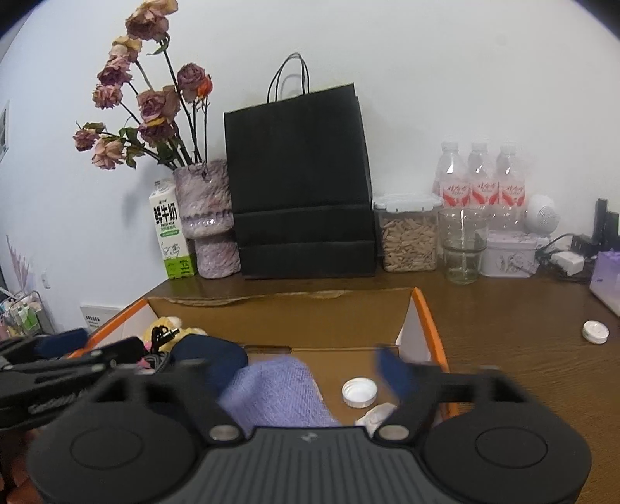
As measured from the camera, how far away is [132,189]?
697mm

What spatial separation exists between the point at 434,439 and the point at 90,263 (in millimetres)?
1217

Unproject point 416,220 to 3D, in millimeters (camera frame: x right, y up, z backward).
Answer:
(173, 98, -449)

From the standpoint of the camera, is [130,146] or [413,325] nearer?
[413,325]

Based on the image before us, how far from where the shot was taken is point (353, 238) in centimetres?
48.0

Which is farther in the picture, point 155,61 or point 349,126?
point 155,61

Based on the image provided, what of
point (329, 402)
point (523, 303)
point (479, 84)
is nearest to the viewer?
point (329, 402)

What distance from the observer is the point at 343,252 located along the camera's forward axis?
1.619 feet

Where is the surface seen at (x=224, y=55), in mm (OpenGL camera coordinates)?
(-198, 514, -489)

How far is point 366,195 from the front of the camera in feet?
1.465

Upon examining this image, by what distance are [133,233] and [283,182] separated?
1.867ft

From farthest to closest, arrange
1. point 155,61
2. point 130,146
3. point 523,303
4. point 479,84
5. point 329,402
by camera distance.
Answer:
point 155,61
point 130,146
point 479,84
point 523,303
point 329,402

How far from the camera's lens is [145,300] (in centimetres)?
33.5

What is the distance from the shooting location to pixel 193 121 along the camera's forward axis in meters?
0.441

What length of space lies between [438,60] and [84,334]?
2.275ft

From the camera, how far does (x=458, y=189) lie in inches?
17.85

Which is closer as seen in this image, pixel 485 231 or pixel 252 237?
pixel 485 231

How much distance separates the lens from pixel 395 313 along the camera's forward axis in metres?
0.282

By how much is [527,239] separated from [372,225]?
281 mm

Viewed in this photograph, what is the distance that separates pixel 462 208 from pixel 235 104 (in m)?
0.515

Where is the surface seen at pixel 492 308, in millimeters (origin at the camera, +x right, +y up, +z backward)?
(245, -39, -335)

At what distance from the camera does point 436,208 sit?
43.8 centimetres

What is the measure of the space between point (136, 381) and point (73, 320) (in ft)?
5.117
